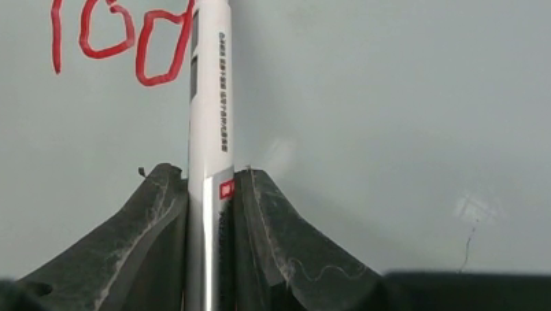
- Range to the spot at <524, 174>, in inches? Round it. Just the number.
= 7
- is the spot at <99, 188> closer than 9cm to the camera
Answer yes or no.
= no
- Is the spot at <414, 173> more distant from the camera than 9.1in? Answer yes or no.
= no
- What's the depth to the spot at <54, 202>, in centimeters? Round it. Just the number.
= 22
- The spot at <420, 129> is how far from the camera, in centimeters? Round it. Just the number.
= 17
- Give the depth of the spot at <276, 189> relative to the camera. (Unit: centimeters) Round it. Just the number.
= 12
